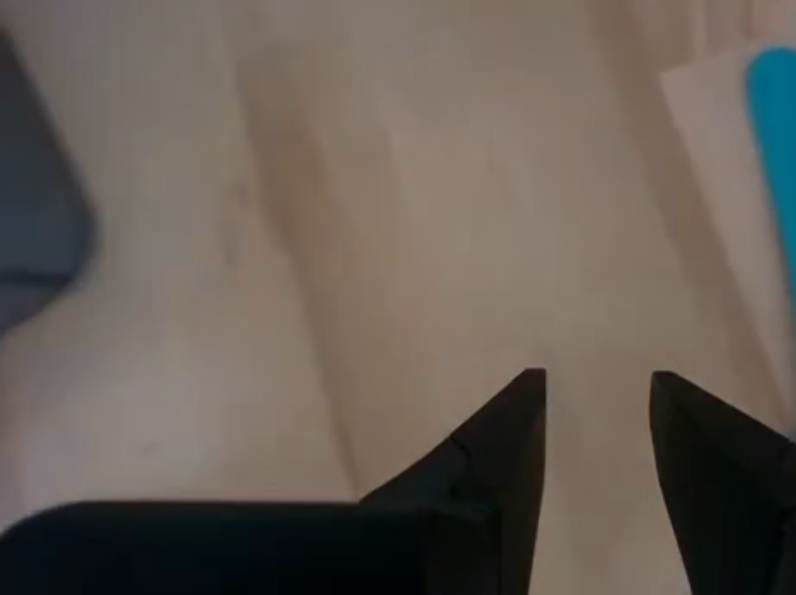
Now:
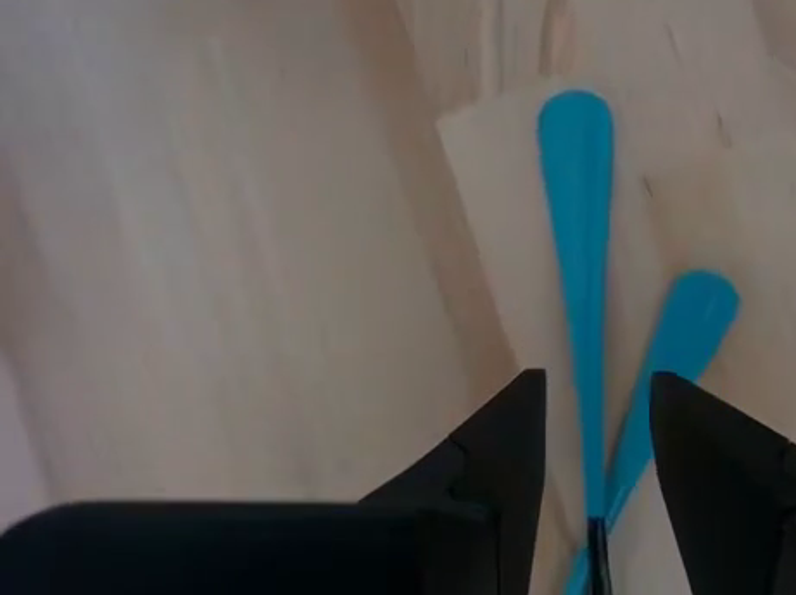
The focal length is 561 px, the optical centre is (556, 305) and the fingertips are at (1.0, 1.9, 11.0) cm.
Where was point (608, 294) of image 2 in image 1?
out of view
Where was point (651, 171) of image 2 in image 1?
out of view
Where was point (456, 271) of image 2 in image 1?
[680, 195]
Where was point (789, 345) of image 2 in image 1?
out of view
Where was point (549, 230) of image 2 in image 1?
[759, 160]
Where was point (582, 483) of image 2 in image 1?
out of view
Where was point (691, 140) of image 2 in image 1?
out of view
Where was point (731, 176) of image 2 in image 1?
out of view
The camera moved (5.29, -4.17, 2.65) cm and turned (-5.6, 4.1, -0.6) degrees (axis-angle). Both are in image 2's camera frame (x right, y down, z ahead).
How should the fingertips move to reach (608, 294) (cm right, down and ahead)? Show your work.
Match in image 1: out of view, so can't triangulate
Depth ≈ 14.4 cm
Right of the camera = (x − centre x) × depth ÷ focal length = (608 − 556) × 14.4 ÷ 561 = 1.3 cm
Down from the camera = (y − centre y) × depth ÷ focal length = (294 − 305) × 14.4 ÷ 561 = -0.3 cm
From the fingertips = (right, down, depth) − fingertips = (1.3, -0.3, 14.4) − (1.0, 1.9, 11.0) = (0.3, -2.2, 3.4) cm
If I closed now, would that point be between the fingertips? no
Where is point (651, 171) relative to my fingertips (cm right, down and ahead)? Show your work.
Match in image 1: out of view, so can't triangulate
Depth ≈ 14.4 cm
Right of the camera = (x − centre x) × depth ÷ focal length = (651 − 556) × 14.4 ÷ 561 = 2.4 cm
Down from the camera = (y − centre y) × depth ÷ focal length = (171 − 305) × 14.4 ÷ 561 = -3.4 cm
From the fingertips = (right, down, depth) − fingertips = (2.4, -3.4, 14.4) − (1.0, 1.9, 11.0) = (1.4, -5.3, 3.4) cm
If I closed now, would that point be between the fingertips? no
